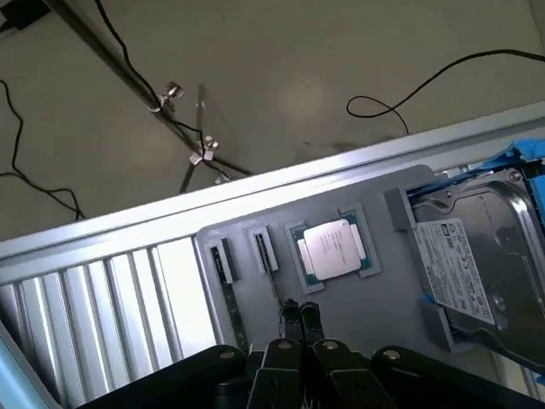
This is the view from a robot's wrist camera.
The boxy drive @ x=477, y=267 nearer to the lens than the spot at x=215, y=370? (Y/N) N.
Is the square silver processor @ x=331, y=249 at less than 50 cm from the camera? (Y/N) Y.
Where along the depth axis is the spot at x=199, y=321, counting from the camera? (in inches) Approx. 11.5 in.
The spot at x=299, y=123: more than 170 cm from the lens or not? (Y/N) N.
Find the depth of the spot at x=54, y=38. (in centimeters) Approx. 120.1 cm.
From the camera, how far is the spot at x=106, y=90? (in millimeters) Approx. 1182 mm.
